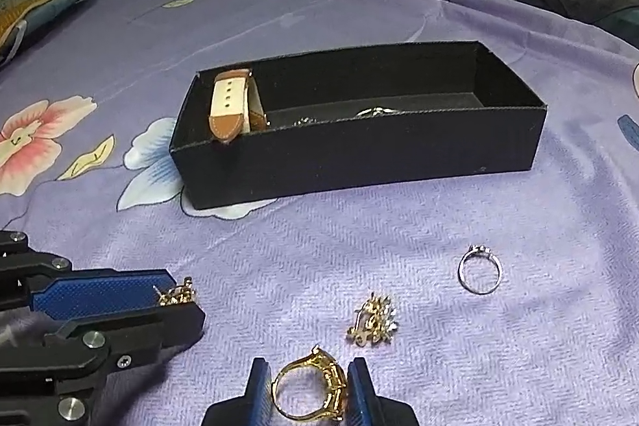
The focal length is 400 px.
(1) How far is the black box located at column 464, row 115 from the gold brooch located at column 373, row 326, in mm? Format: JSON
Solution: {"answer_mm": 112}
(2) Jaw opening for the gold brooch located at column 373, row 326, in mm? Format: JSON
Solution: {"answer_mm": 17}
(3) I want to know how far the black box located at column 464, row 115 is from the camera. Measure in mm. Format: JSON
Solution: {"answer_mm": 173}
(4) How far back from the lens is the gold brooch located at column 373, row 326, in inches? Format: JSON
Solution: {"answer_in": 5.8}
